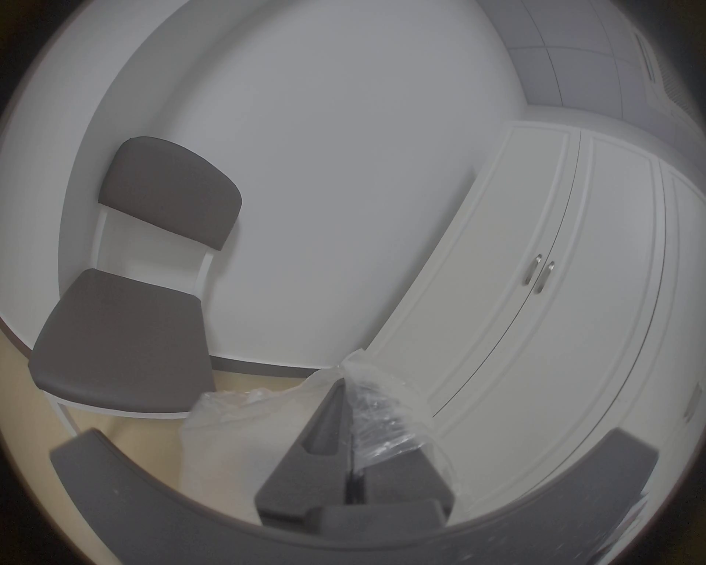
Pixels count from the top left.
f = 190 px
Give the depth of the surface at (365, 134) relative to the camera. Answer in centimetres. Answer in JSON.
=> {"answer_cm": 59.0}
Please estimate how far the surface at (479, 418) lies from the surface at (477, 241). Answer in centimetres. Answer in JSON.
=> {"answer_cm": 59.2}
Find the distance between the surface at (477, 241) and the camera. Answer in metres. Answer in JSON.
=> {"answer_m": 0.611}
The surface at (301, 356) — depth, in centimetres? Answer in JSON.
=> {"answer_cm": 97.4}
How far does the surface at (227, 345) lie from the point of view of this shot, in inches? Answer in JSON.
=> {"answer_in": 28.6}
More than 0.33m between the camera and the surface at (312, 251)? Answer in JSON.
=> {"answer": true}
